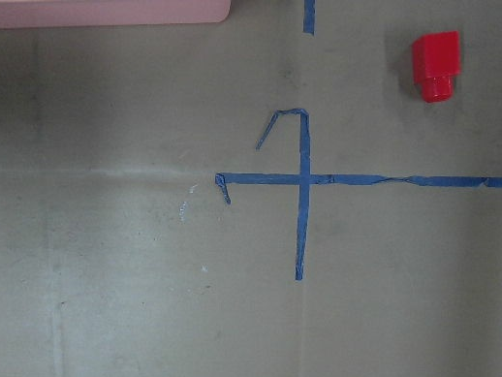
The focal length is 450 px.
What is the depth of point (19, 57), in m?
0.414
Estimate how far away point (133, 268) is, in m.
0.451
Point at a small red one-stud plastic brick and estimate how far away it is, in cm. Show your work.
Location: (436, 65)
Edge pixels: (435, 33), (438, 100)
Span in pixels = sqrt((438 - 435)^2 + (100 - 33)^2) = 67 px
Real span ≈ 5.8 cm
Distance from the camera = focal length * real span / span in pixels = 450 * 5.8 / 67 = 39.0 cm
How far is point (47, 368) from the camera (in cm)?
46.6
